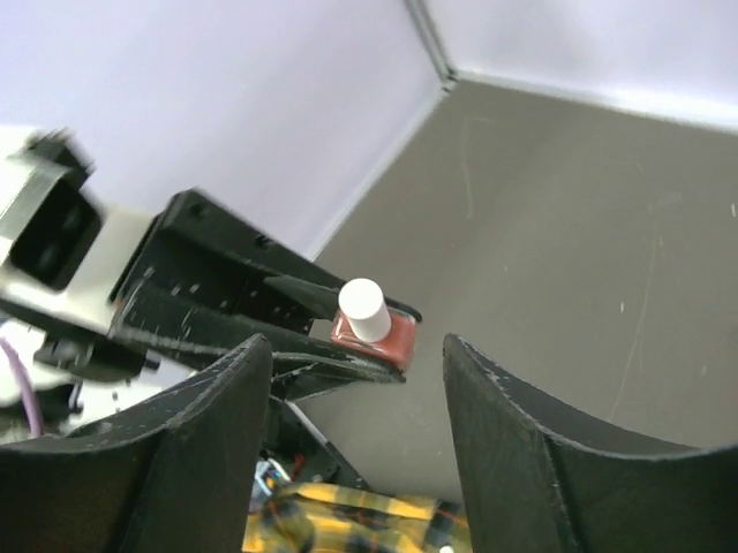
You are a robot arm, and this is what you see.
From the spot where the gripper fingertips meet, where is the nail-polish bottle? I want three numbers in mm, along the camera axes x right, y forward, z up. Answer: (3, 21, 2)
